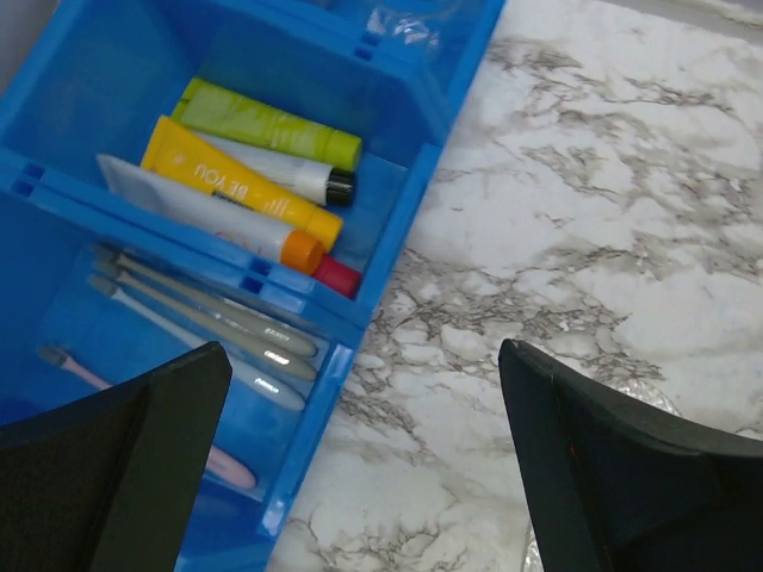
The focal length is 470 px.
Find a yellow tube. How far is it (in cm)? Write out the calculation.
Position in the image: (179, 155)
Endpoints: (150, 140), (342, 226)
Size in pixels = √((342 − 150)² + (226 − 140)²) = 210 px
Actual size ≈ 14.8 cm
Depth = focal length × actual size / size in pixels = 470 × 14.8 / 210 = 33.1 cm
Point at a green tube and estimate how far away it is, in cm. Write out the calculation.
Position in the image: (212, 110)
Endpoints: (262, 146), (276, 108)
Size in pixels = √((276 − 262)² + (146 − 108)²) = 40 px
Actual size ≈ 3.2 cm
Depth = focal length × actual size / size in pixels = 470 × 3.2 / 40 = 37.6 cm
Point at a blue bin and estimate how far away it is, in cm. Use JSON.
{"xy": [110, 66], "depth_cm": 29.9}
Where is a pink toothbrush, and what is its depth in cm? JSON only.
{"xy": [221, 464], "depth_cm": 32.8}
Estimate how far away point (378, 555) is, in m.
0.337
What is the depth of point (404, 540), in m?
0.340
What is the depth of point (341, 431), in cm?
34.8
